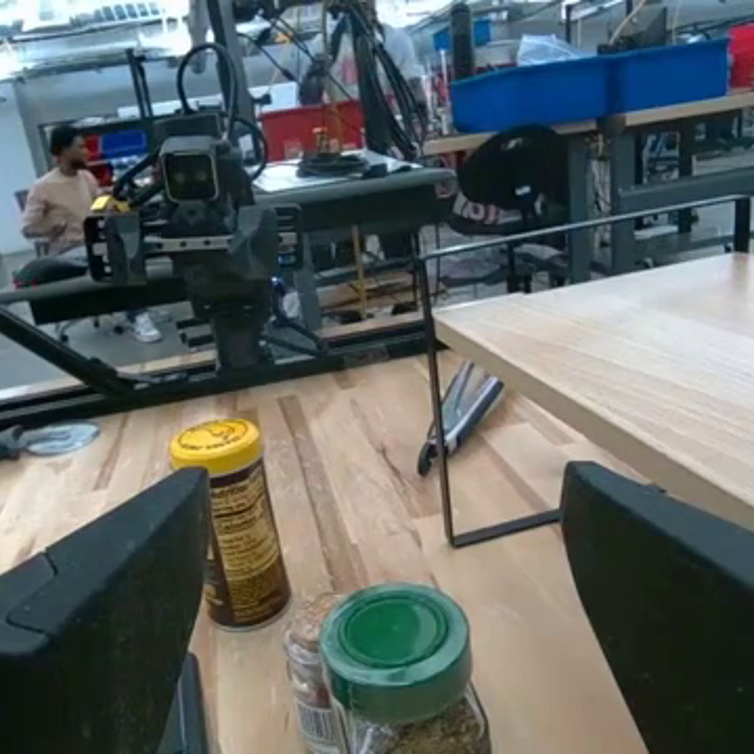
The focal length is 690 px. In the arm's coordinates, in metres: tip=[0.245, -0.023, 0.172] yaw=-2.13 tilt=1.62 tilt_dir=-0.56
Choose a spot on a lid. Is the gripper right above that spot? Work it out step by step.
Lid: pixel (396, 652)
Spot straight below the gripper: (423, 724)
Gap right in the image ≈ -0.004 m
Gap up in the image ≈ 0.063 m
Image right, in the arm's axes = (cos(yaw), sin(yaw)) = (cos(-2.13), sin(-2.13)) = (-0.531, -0.848)
Image up, in the arm's axes = (-sin(yaw), cos(yaw)) = (0.848, -0.531)
Move = gap right × image right + gap up × image up = -0.004 × (-0.531, -0.848) + 0.063 × (0.848, -0.531) = (0.056, -0.030) m
Target = tip + move = (0.245, -0.023) + (0.056, -0.030) = (0.301, -0.053) m
Length of the move = √(0.056² + (-0.030)²) = 0.064 m
Lined up (within 0.02 m)? 0.064 ≥ 0.02, so no
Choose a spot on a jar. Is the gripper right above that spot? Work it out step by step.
Jar: pixel (302, 641)
Spot straight below the gripper: (423, 724)
Gap right in the image ≈ -0.042 m
Gap up in the image ≈ 0.137 m
Image right, in the arm's axes = (cos(yaw), sin(yaw)) = (cos(-2.13), sin(-2.13)) = (-0.531, -0.848)
Image up, in the arm's axes = (-sin(yaw), cos(yaw)) = (0.848, -0.531)
Move = gap right × image right + gap up × image up = -0.042 × (-0.531, -0.848) + 0.137 × (0.848, -0.531) = (0.138, -0.037) m
Target = tip + move = (0.245, -0.023) + (0.138, -0.037) = (0.383, -0.060) m
Length of the move = √(0.138² + (-0.037)²) = 0.143 m
Lined up (within 0.02 m)? 0.143 ≥ 0.02, so no
